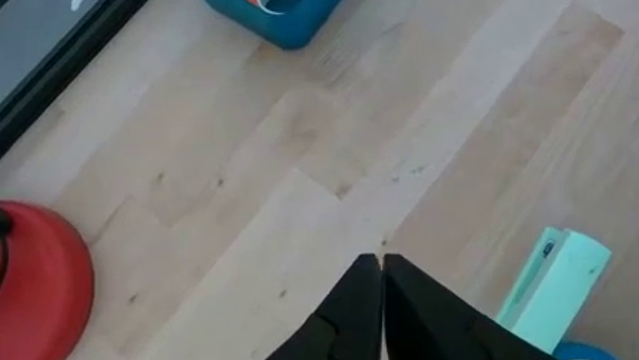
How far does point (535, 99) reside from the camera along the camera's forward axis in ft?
1.183

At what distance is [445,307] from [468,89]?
324mm

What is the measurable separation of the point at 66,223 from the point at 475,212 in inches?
12.74

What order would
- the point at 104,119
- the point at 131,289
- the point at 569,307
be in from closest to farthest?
1. the point at 569,307
2. the point at 131,289
3. the point at 104,119

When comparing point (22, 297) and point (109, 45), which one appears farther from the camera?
point (109, 45)

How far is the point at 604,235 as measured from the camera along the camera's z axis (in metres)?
0.330

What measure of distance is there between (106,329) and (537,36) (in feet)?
1.360

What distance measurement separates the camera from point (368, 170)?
1.190ft

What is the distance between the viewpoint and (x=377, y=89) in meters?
0.378

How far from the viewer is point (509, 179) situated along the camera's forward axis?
34.8 centimetres

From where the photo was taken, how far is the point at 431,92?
37.2cm

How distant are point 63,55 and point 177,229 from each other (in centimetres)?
18.5

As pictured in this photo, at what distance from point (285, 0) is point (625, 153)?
0.986 ft

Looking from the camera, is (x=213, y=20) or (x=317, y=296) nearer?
(x=317, y=296)

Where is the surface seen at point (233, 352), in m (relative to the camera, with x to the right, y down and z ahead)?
(-0.064, 0.128, 0.342)

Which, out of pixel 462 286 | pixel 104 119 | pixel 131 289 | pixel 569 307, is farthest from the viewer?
pixel 104 119

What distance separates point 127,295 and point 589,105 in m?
0.391

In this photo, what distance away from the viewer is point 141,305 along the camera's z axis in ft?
1.175

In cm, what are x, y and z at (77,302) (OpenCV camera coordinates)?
(-18.1, 9.1, 34.8)

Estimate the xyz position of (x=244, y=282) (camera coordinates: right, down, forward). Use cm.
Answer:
(-5.7, 7.8, 35.3)

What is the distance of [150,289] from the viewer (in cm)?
36.0

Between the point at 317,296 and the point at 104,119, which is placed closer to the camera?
the point at 317,296

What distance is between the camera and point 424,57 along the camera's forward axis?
0.380 metres
